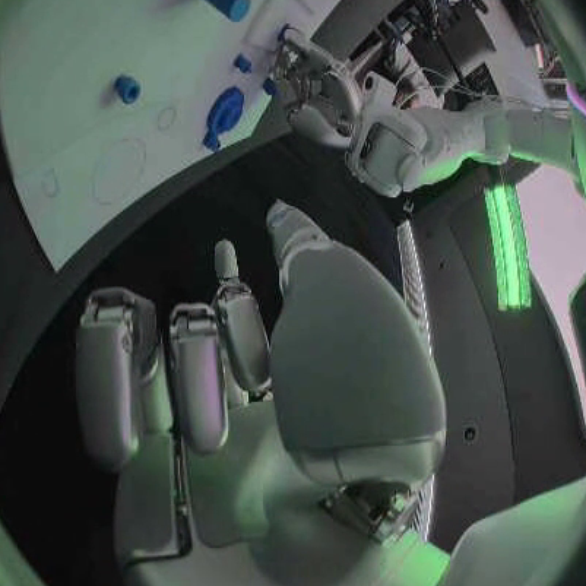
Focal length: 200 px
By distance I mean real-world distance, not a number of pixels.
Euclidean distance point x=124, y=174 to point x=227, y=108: 14.1 centimeters
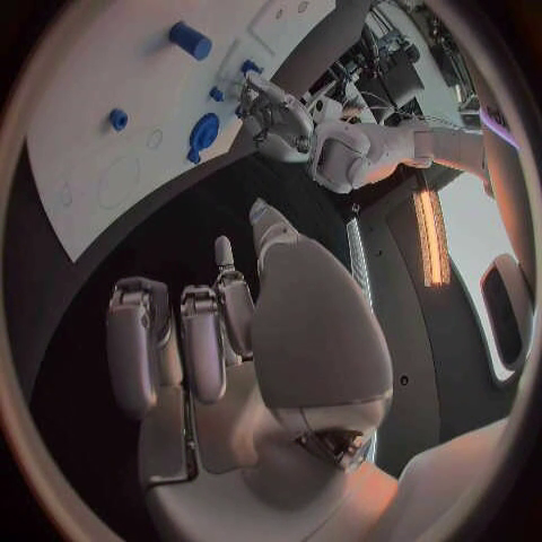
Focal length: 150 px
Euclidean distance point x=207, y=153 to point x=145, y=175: 16.0 centimeters
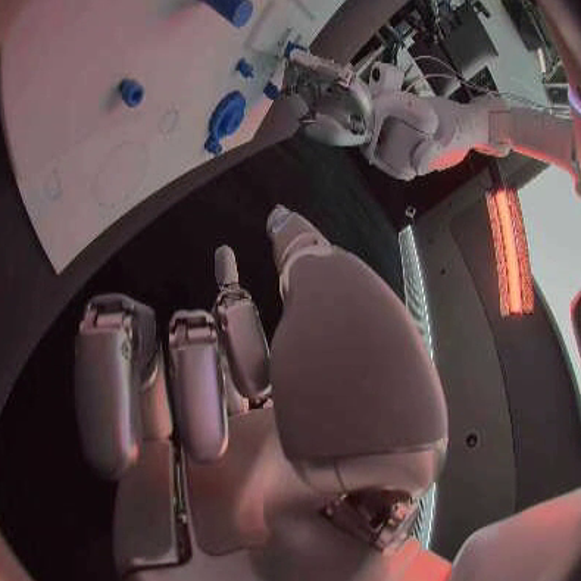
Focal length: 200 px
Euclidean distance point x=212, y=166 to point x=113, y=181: 22.9 centimeters
